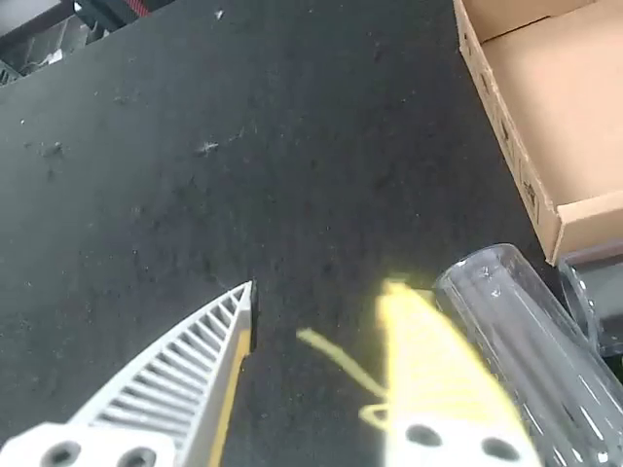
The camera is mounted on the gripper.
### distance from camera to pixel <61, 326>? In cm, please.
34.4

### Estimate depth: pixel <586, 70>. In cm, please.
24.3

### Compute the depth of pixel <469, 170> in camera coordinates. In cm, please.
24.7

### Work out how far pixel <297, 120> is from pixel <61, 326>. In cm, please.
24.1

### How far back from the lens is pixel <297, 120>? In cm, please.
32.8

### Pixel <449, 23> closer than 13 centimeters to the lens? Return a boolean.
false

